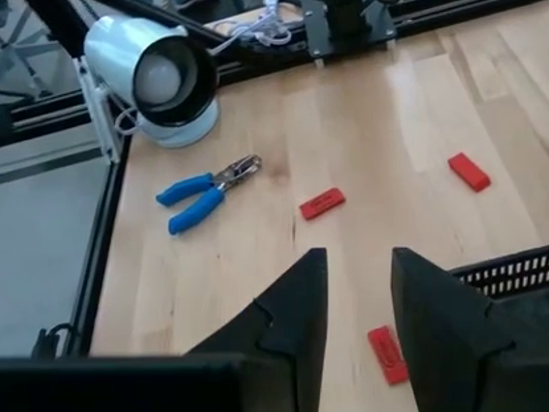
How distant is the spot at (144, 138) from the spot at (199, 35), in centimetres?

17.0

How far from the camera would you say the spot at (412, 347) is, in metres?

0.088

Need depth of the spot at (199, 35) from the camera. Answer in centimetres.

59.4

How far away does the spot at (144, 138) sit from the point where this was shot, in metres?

0.655

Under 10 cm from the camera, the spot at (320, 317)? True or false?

True

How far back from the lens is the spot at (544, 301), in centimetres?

34.9

